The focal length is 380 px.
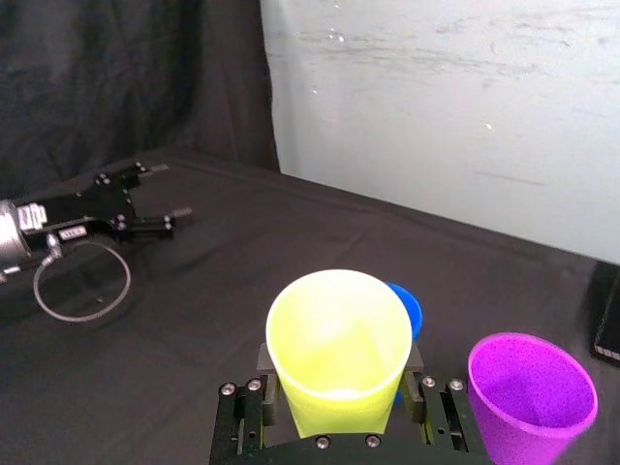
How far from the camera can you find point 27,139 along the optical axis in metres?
0.686

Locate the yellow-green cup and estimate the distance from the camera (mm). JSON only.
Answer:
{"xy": [340, 349], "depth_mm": 186}

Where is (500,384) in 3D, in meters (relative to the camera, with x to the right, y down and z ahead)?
(0.126, 0.098, 0.256)

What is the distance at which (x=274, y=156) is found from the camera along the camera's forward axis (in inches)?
36.05

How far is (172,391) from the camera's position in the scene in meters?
0.320

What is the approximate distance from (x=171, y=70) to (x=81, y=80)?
175 millimetres

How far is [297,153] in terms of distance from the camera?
1.023 meters

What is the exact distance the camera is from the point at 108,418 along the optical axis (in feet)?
0.996

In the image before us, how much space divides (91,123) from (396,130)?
612mm

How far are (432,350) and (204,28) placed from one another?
785mm

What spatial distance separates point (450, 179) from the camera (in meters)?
0.767

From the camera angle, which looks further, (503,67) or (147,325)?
(503,67)

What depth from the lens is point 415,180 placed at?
825 mm

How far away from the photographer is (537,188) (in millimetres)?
665

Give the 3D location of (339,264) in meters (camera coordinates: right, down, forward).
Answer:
(0.030, 0.031, 0.447)

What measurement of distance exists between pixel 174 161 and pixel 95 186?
41.0 cm

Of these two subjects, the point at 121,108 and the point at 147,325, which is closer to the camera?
the point at 147,325

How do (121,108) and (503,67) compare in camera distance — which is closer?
(503,67)
